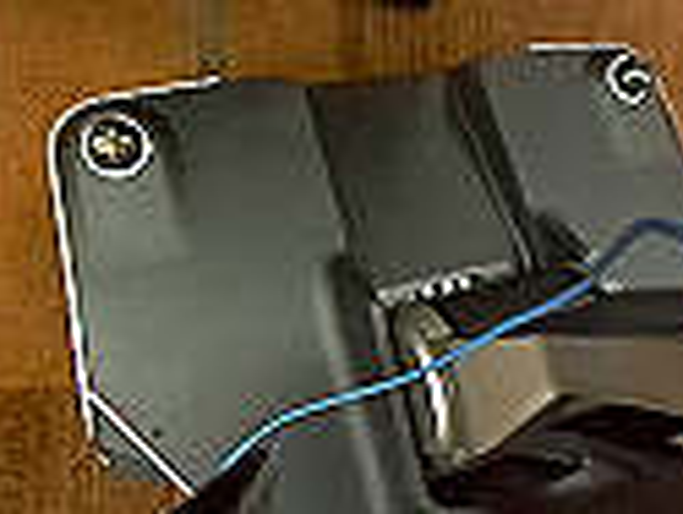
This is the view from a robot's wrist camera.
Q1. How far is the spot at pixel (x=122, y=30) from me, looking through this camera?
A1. about 68.8 cm

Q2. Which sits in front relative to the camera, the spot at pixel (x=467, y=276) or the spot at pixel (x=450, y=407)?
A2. the spot at pixel (x=450, y=407)

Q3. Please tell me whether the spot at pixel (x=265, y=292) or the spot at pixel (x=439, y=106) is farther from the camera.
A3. the spot at pixel (x=439, y=106)

